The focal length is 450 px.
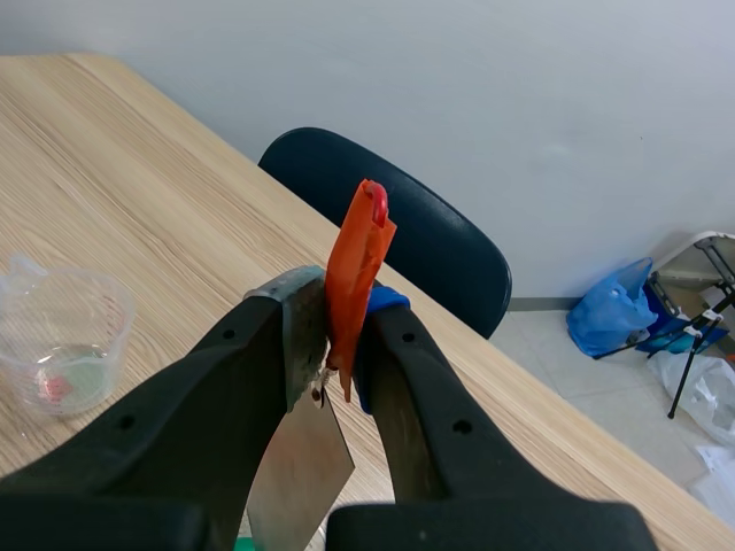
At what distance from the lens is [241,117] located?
0.93m

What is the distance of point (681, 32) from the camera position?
1.10 metres

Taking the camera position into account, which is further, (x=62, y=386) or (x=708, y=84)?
(x=708, y=84)

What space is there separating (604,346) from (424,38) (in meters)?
1.49

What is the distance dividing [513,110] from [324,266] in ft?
2.62

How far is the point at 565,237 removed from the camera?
1.61m

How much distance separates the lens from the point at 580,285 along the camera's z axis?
189.1 centimetres

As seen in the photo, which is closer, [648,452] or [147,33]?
[147,33]

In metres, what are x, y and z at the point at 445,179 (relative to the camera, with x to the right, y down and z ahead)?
(0.193, -0.255, 1.235)

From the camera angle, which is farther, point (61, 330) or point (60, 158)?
point (60, 158)

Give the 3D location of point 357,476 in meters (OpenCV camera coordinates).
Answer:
(-0.015, 0.184, 0.402)

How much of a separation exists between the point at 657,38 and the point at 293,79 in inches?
35.41

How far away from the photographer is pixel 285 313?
0.10 meters

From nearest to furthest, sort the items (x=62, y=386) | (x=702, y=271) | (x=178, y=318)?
(x=62, y=386) → (x=178, y=318) → (x=702, y=271)

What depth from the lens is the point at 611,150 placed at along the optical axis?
1347mm

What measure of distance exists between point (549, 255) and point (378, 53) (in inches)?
41.73

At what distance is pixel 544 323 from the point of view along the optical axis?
6.381ft

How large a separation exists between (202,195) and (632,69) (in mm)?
1126

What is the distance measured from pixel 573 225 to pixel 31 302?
61.96 inches

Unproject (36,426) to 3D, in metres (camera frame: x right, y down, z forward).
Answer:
(-0.260, 0.119, 0.341)

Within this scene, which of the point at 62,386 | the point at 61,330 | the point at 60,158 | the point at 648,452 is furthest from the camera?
the point at 648,452

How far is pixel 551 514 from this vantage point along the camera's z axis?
0.147 feet

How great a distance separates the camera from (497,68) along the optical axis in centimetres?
102.7
